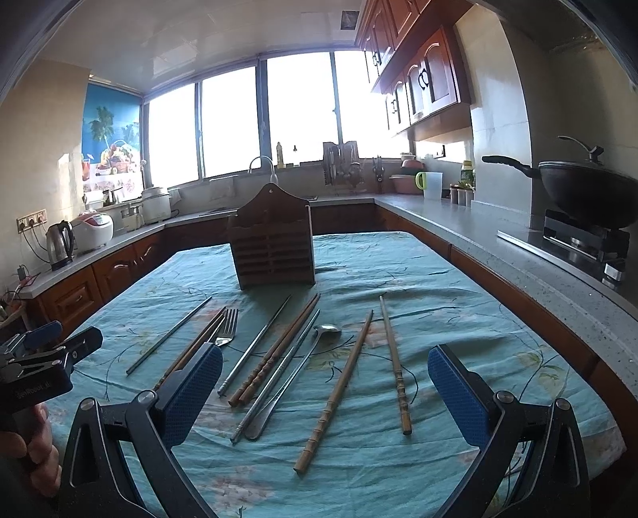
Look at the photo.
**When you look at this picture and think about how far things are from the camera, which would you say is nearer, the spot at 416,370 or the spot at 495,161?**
spot at 416,370

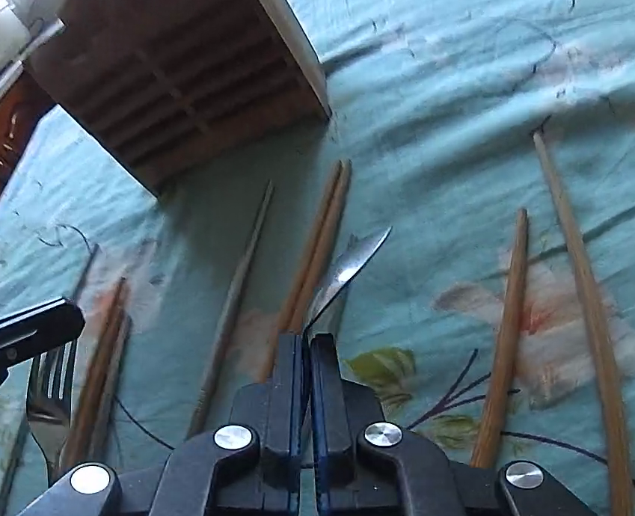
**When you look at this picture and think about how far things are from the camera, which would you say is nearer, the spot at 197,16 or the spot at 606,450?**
spot at 606,450

